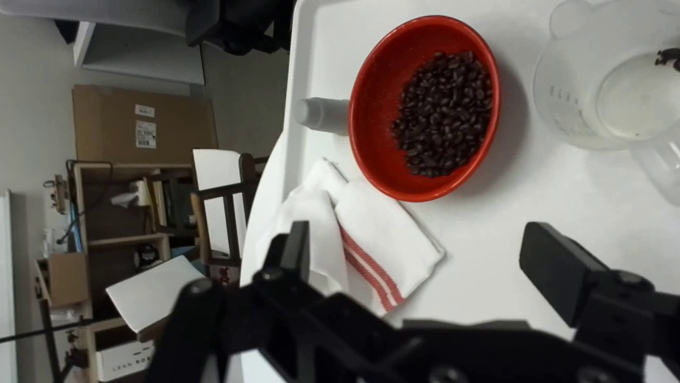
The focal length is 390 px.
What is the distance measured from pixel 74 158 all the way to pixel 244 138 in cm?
91.2

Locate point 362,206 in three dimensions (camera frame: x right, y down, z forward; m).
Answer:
(0.027, 0.018, 0.452)

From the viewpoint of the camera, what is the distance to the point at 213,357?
86mm

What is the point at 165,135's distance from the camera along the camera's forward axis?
226.0 cm

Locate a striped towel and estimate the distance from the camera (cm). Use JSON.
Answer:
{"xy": [383, 240], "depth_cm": 43.4}

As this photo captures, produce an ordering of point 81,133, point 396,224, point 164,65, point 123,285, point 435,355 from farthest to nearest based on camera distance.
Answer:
point 164,65 → point 81,133 → point 123,285 → point 396,224 → point 435,355

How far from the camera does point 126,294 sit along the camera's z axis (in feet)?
4.382

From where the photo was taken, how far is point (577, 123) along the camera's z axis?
0.301 m

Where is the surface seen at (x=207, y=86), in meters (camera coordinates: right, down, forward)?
(-0.872, -0.690, 2.576)

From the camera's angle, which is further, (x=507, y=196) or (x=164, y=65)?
(x=164, y=65)

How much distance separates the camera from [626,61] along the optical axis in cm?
27.7

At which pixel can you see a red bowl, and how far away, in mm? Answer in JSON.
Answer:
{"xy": [374, 111], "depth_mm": 418}

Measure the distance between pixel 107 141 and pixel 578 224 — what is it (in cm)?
226.6

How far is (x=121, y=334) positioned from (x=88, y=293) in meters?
0.225

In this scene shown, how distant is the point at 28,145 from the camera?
1988mm

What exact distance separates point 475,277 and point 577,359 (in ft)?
1.018

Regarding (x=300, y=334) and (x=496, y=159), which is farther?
(x=496, y=159)

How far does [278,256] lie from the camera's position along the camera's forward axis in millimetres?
133

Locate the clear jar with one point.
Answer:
[589, 101]

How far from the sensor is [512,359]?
0.286 feet
